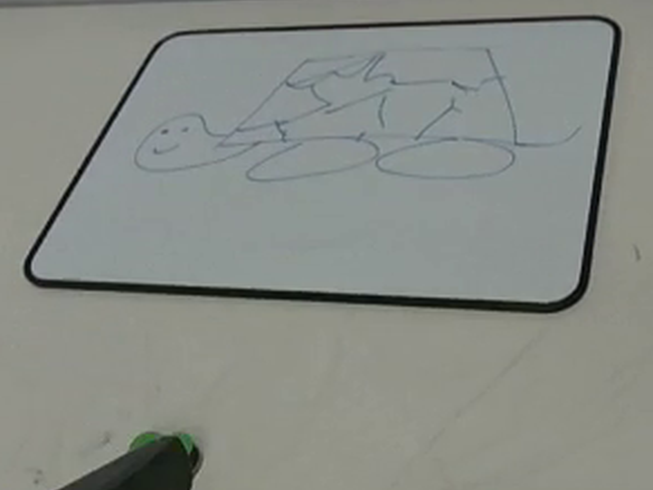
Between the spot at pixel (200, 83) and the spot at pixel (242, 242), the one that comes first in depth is the spot at pixel (242, 242).
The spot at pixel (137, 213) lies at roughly 0.704 m from the camera.
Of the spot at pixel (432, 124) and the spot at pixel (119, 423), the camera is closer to the spot at pixel (119, 423).
